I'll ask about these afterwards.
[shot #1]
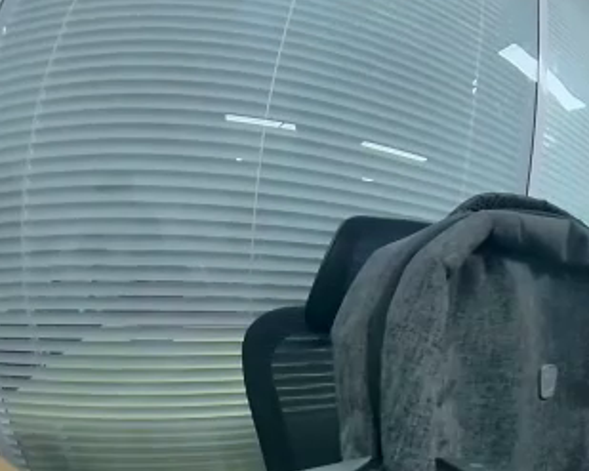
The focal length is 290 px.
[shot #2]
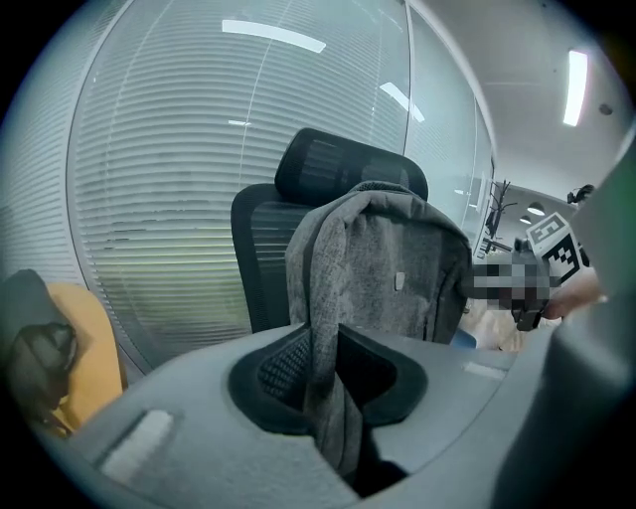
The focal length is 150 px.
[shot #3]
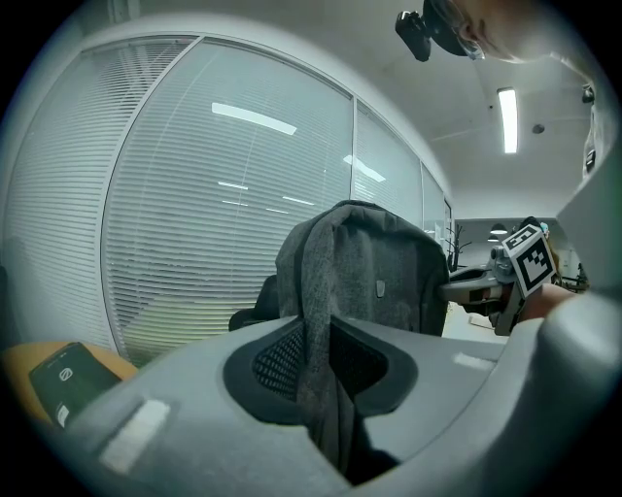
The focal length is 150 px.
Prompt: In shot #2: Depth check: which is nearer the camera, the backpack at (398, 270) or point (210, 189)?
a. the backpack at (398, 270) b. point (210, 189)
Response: a.

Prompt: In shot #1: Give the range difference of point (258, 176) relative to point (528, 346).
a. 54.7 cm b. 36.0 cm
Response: b.

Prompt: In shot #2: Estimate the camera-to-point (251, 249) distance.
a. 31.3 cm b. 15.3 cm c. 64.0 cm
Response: a.

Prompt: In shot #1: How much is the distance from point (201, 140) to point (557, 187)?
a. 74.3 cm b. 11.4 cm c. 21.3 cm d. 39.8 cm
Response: a.

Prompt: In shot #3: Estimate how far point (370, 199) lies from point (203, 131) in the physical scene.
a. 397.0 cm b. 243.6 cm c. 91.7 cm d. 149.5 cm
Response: c.

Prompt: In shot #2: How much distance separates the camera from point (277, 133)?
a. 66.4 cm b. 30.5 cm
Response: b.

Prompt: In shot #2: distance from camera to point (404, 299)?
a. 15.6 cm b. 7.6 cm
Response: a.

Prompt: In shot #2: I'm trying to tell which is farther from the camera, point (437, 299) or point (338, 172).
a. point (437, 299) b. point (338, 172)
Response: b.

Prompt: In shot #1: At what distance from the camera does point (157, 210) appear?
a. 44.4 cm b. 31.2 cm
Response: a.

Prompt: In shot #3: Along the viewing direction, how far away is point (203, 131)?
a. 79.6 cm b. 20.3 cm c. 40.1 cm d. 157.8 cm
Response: c.

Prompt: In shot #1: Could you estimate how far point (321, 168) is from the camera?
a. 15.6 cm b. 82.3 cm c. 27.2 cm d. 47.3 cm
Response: d.

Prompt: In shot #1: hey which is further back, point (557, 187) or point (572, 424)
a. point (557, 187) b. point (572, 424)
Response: a.

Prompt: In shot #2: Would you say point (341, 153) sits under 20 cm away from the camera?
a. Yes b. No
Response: b.

